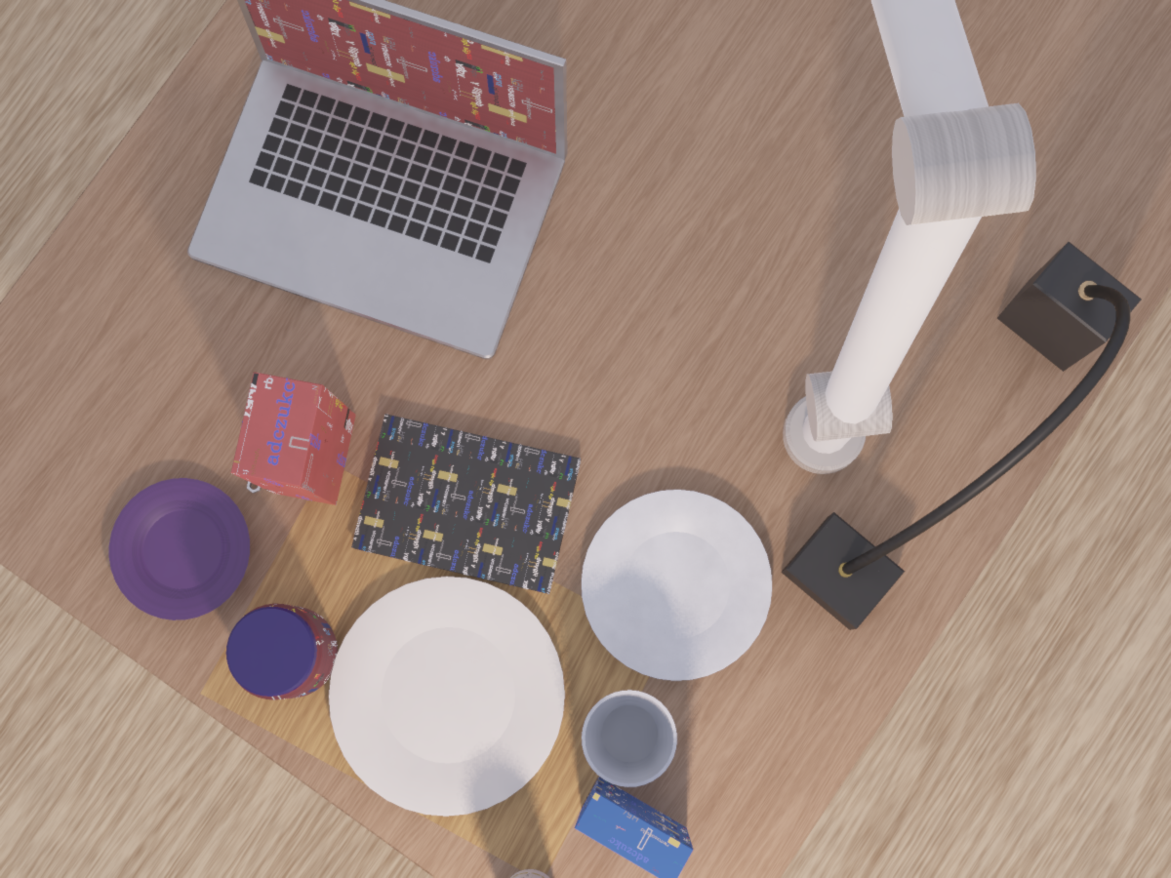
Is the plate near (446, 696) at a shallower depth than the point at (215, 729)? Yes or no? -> Yes
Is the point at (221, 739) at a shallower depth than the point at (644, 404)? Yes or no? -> No
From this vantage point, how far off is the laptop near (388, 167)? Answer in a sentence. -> It's 1.62 meters away.
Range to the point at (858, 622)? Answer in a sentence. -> The point at (858, 622) sits about 1.50 meters away.
